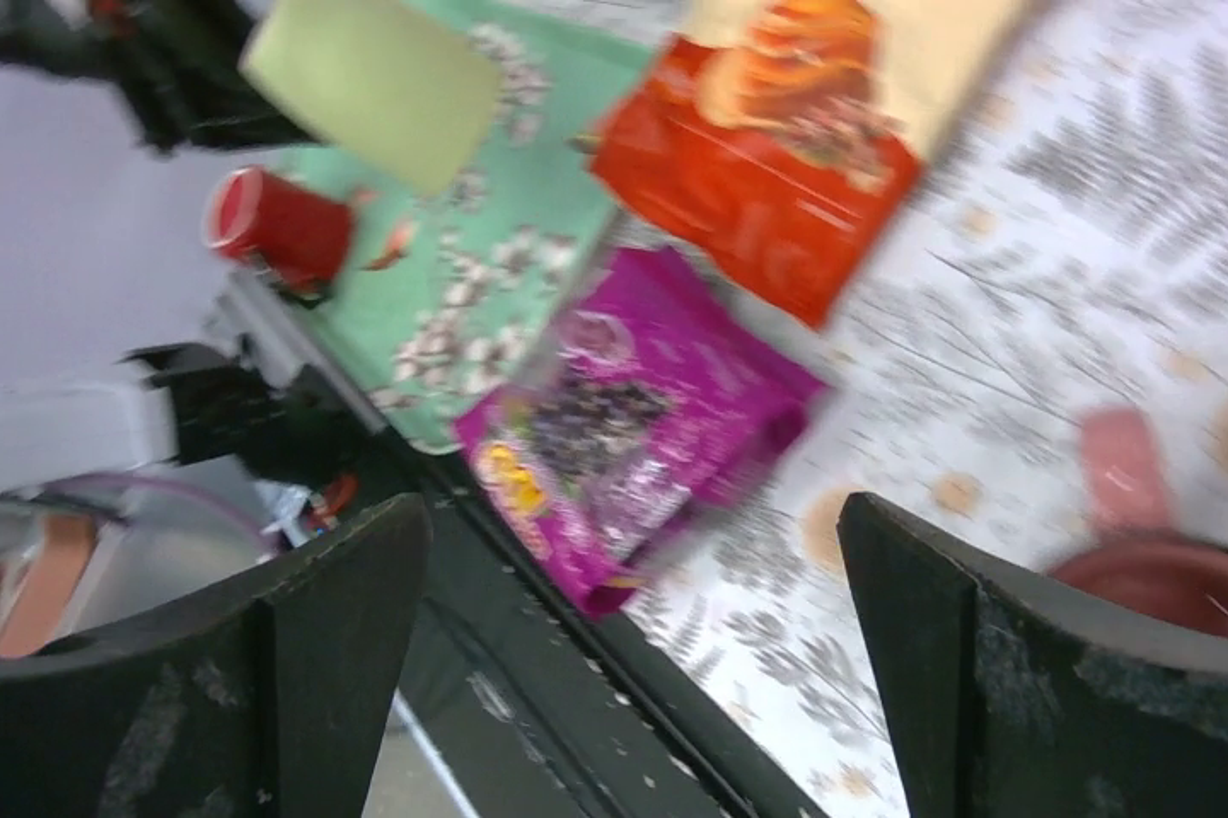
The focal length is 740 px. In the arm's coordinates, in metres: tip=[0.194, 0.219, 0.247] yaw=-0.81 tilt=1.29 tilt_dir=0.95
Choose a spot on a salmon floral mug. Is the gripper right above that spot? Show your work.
Salmon floral mug: pixel (1160, 571)
Where the gripper would land: (925, 606)
Gap right in the picture ≈ 0.087 m
Gap up in the picture ≈ -0.006 m, after correcting for the viewing angle (in raw pixels, the point is above the landing spot)
Picture right, in the arm's axes = (cos(yaw), sin(yaw)) = (cos(-0.81), sin(-0.81)) = (0.689, -0.724)
Picture up, in the arm's axes = (-sin(yaw), cos(yaw)) = (0.724, 0.689)
Move = gap right × picture right + gap up × picture up = 0.087 × (0.689, -0.724) + (-0.006) × (0.724, 0.689) = (0.056, -0.067) m
New position = tip + move = (0.194, 0.219) + (0.056, -0.067) = (0.250, 0.152) m
Length of the move = √(0.056² + (-0.067)²) = 0.087 m
Lined up (within 0.02 m)? 0.087 ≥ 0.02, so no
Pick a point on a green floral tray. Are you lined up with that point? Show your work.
Green floral tray: pixel (468, 259)
Where the gripper would land: (925, 606)
Gap right in the picture ≈ -0.287 m
Gap up in the picture ≈ 0.267 m
Picture right, in the arm's axes = (cos(yaw), sin(yaw)) = (cos(-0.81), sin(-0.81)) = (0.689, -0.724)
Picture up, in the arm's axes = (-sin(yaw), cos(yaw)) = (0.724, 0.689)
Move = gap right × picture right + gap up × picture up = -0.287 × (0.689, -0.724) + 0.267 × (0.724, 0.689) = (-0.004, 0.392) m
New position = tip + move = (0.194, 0.219) + (-0.004, 0.392) = (0.190, 0.611) m
Length of the move = √((-0.004)² + 0.392²) = 0.392 m
Lined up (within 0.02 m)? 0.392 ≥ 0.02, so no
